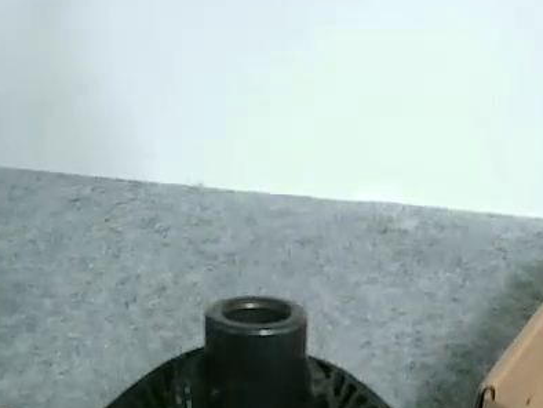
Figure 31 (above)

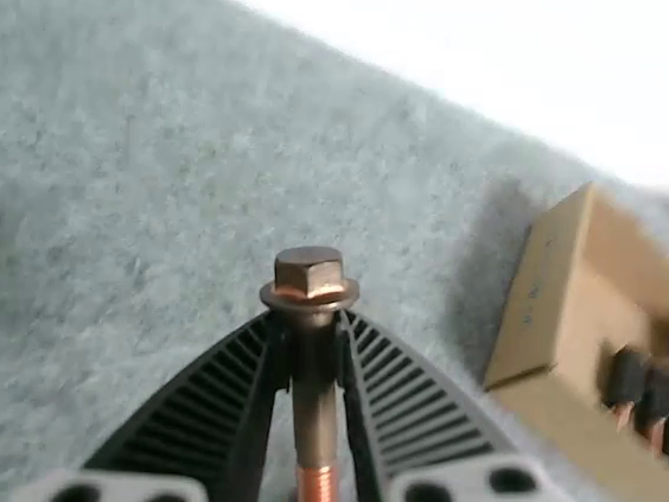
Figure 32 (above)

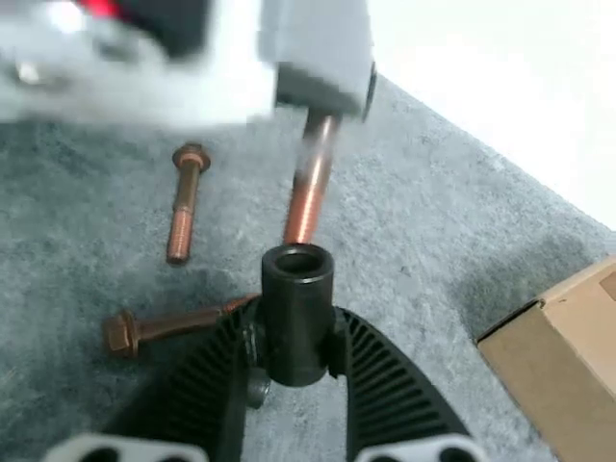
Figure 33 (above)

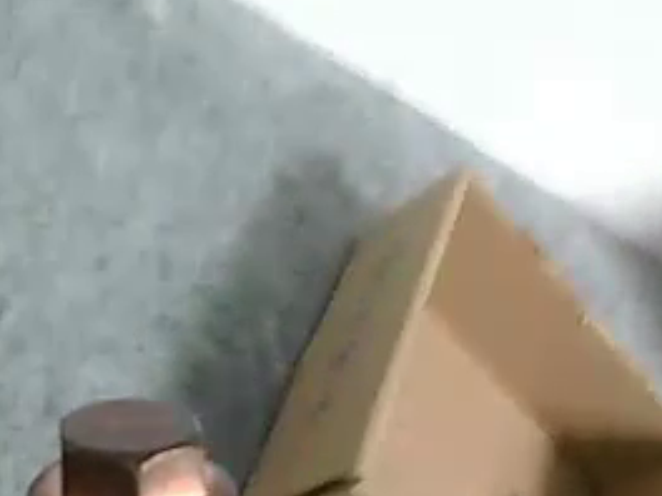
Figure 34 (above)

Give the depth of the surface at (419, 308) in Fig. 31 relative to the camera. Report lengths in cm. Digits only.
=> 32.9
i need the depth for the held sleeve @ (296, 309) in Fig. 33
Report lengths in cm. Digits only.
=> 10.7
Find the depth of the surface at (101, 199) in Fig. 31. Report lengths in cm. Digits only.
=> 45.8
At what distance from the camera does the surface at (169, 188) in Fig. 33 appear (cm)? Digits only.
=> 23.0
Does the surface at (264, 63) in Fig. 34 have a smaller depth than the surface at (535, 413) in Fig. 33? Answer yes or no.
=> No.
